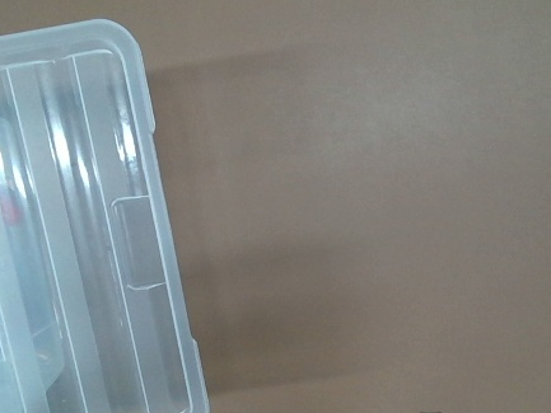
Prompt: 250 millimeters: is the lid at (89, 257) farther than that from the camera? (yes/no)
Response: Yes

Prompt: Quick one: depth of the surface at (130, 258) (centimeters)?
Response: Approx. 49.6 centimeters

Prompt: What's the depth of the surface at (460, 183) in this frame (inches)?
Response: Approx. 23.5 inches

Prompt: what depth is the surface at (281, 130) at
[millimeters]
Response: Approx. 611 millimeters

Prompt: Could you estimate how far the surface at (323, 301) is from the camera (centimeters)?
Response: Approx. 62.1 centimeters

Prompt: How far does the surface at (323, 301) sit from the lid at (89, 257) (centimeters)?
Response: Approx. 28.2 centimeters

